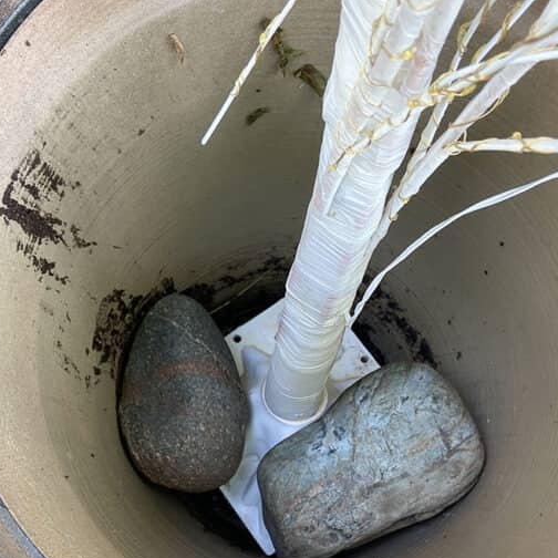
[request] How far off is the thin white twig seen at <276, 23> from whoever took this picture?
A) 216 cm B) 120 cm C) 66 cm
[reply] C
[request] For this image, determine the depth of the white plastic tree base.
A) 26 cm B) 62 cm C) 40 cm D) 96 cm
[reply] D
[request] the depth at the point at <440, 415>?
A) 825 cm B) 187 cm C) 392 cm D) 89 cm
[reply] D
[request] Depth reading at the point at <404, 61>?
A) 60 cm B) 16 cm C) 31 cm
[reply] A
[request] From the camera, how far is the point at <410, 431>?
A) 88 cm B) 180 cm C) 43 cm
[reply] A
